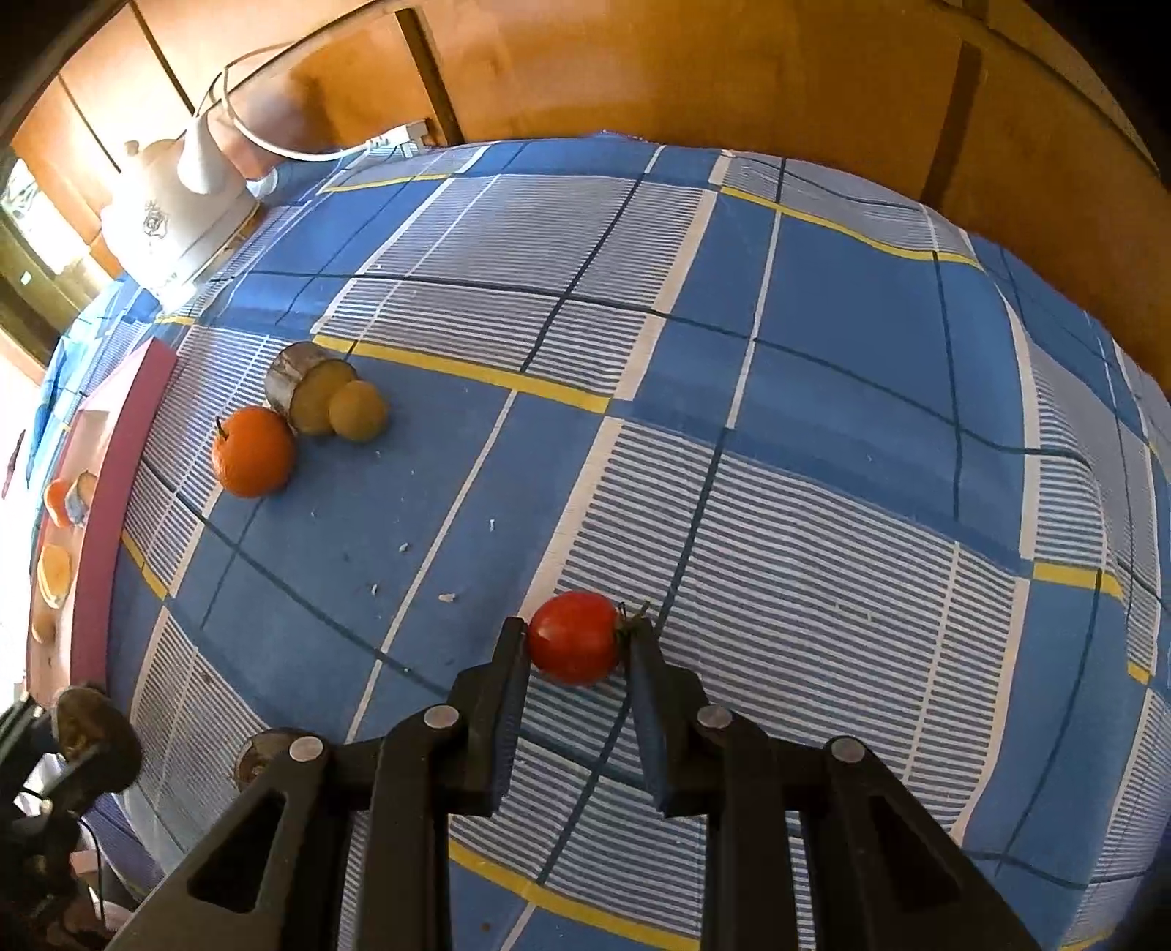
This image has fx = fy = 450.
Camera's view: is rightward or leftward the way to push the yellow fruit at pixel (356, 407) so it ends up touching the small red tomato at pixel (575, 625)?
Rightward.
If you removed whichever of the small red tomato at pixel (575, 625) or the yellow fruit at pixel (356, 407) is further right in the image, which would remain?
The yellow fruit.
